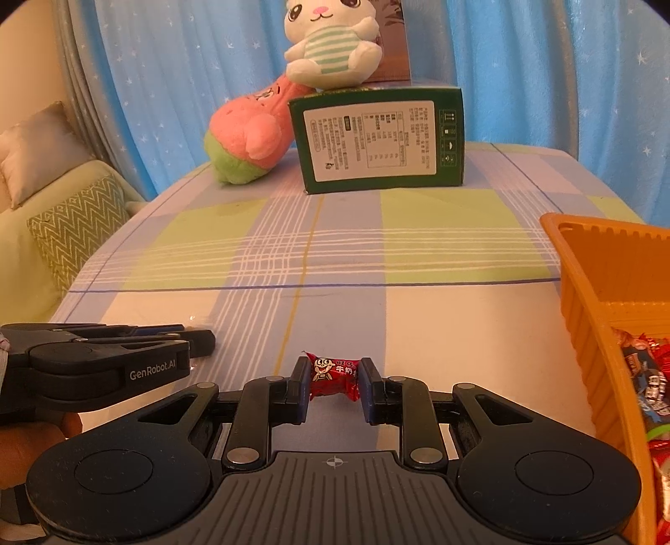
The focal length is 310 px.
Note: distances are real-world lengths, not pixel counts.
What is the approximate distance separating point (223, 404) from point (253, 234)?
0.277m

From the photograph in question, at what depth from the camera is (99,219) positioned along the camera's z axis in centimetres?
87.9

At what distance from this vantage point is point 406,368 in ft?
0.624

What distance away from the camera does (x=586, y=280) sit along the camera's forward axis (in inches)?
5.23

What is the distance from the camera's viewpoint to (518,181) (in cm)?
35.9

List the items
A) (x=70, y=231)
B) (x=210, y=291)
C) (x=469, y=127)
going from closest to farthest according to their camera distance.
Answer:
1. (x=210, y=291)
2. (x=469, y=127)
3. (x=70, y=231)

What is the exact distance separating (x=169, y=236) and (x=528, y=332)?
1.359 feet

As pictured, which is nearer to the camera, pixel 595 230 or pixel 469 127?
pixel 595 230

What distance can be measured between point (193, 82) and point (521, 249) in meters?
0.973

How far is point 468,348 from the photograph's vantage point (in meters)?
0.192

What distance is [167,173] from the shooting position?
1.065 meters

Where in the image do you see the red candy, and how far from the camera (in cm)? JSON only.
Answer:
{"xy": [334, 374], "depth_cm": 13.3}

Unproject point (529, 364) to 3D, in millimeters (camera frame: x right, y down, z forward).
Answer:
(128, 48, 174)

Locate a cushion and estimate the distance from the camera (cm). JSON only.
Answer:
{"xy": [80, 227], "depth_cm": 81.7}

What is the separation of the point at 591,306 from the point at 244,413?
162mm

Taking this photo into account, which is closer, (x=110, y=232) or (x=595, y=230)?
(x=595, y=230)

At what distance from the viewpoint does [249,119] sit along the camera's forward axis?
39.8 cm

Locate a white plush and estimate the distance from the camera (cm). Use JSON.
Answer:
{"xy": [331, 42], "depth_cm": 28.8}

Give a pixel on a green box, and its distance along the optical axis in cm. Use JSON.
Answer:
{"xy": [377, 143], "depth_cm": 33.8}

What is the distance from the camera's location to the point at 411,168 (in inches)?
13.88

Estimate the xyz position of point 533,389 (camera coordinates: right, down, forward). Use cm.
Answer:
(12.4, 6.1, 16.0)
